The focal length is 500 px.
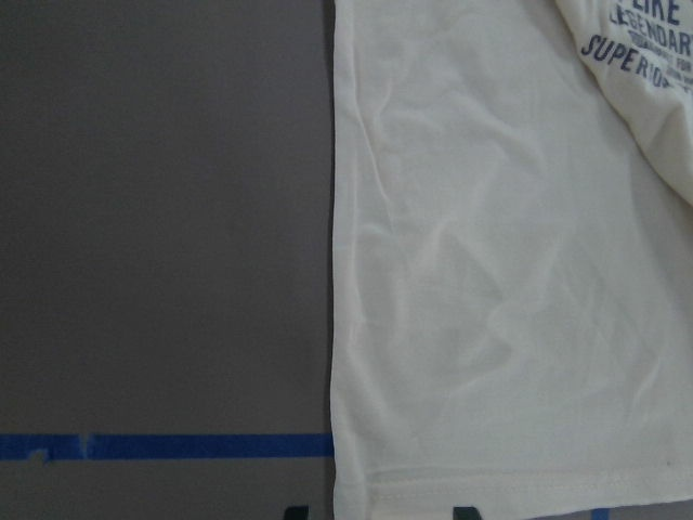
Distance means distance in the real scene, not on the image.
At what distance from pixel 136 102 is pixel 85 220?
5.2cm

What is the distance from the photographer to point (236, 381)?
0.212 metres

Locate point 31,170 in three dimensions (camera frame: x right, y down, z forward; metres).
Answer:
(-0.123, -0.036, 0.196)

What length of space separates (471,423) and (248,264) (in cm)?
12.5

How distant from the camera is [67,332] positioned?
198mm

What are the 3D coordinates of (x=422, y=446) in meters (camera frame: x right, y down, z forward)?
(0.034, 0.083, 0.226)

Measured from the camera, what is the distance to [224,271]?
0.690 ft

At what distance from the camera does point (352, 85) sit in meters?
0.221

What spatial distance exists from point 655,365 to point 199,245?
230mm

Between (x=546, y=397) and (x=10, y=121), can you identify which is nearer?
(x=10, y=121)

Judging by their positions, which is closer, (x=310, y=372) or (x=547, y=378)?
(x=310, y=372)

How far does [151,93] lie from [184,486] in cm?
16.1

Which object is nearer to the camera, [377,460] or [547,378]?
[377,460]

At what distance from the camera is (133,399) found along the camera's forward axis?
20.3cm

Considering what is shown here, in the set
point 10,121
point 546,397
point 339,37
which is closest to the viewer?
point 10,121

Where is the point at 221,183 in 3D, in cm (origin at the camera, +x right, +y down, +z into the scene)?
(-5.2, -3.3, 21.0)

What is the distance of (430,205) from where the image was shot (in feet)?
0.750

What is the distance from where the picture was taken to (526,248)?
23.9cm

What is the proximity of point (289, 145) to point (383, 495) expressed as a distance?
0.156 metres

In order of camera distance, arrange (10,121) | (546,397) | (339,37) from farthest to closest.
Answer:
(546,397)
(339,37)
(10,121)

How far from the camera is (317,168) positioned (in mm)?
219

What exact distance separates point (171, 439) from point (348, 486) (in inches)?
3.01

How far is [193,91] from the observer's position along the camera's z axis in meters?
0.208
